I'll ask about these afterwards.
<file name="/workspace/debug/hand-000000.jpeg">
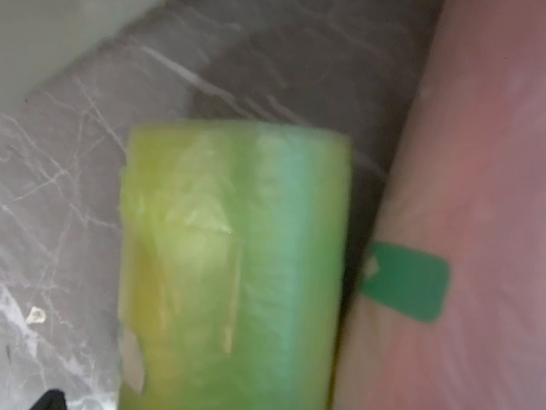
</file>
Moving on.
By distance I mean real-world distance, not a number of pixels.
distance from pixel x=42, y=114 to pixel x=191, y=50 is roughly 54 millimeters
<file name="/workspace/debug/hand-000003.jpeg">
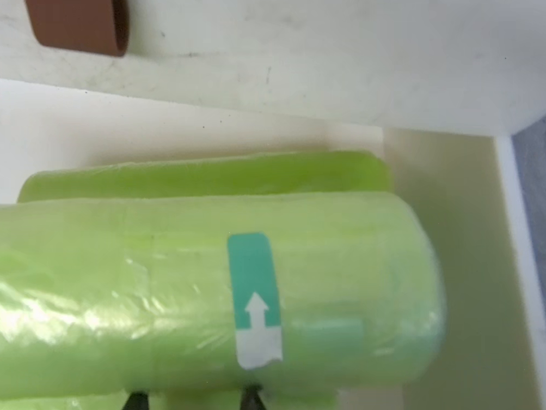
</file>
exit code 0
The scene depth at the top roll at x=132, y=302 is 81 millimeters.
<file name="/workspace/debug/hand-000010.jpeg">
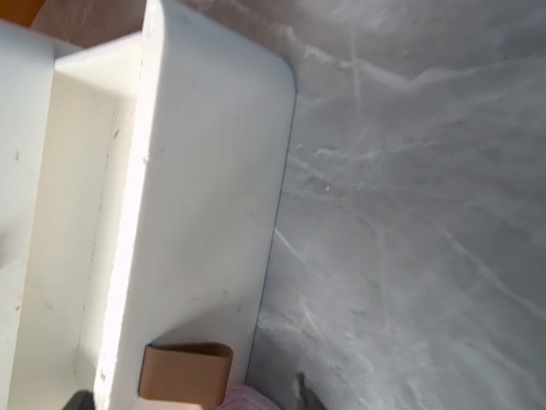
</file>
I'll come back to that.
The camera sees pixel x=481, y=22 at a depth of 135 millimeters.
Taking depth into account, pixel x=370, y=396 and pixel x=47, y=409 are 244 millimeters apart.
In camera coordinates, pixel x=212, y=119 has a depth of 148 millimeters.
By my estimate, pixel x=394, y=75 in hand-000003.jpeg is 104 millimeters from the camera.
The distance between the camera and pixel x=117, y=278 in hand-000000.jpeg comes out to 108 millimeters.
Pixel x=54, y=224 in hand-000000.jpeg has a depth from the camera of 109 millimeters.
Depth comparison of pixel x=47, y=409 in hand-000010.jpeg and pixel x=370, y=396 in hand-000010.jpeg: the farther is pixel x=47, y=409 in hand-000010.jpeg.
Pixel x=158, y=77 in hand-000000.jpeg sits 105 millimeters from the camera.
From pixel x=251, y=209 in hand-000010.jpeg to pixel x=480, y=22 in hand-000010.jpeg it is 101 millimeters.
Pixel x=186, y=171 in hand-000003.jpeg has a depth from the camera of 129 millimeters.
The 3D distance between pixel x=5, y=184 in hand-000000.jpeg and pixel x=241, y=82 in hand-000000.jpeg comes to 87 millimeters.
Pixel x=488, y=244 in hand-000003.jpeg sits 131 millimeters from the camera.
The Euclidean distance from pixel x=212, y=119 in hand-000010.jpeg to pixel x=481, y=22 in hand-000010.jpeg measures 93 millimeters.
